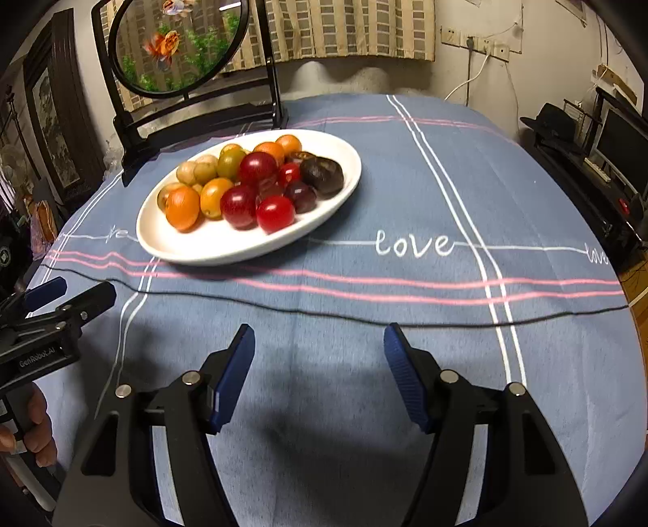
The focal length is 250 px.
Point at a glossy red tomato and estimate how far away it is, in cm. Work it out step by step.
Position in the image: (275, 213)
Edge pixels: (257, 220), (293, 205)
Span in pixels = sqrt((293 - 257)^2 + (220 - 205)^2) = 39 px
Actual span: about 3.2 cm
Distance from the camera = focal length * actual span / span in pixels = 250 * 3.2 / 39 = 20.5 cm
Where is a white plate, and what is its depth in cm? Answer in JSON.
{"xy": [214, 244], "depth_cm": 21.8}
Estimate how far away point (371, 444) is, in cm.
11.1
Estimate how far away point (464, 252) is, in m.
0.179
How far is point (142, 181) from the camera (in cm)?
35.5
